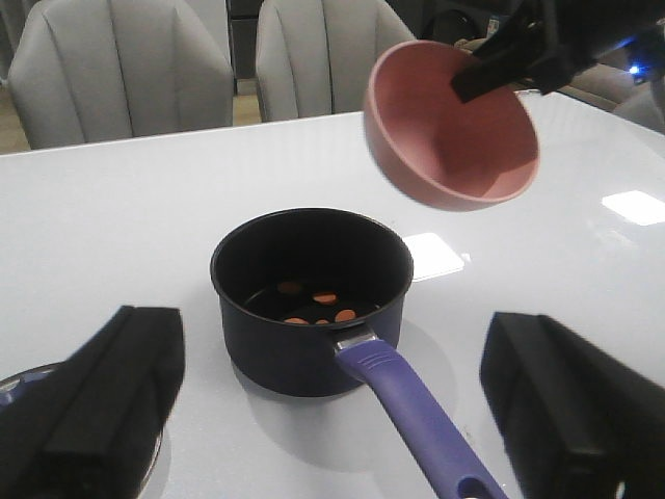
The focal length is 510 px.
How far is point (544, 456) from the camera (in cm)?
7.7
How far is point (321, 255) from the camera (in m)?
0.51
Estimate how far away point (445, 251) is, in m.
0.59
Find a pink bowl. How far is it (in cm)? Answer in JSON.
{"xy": [460, 156], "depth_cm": 39.2}
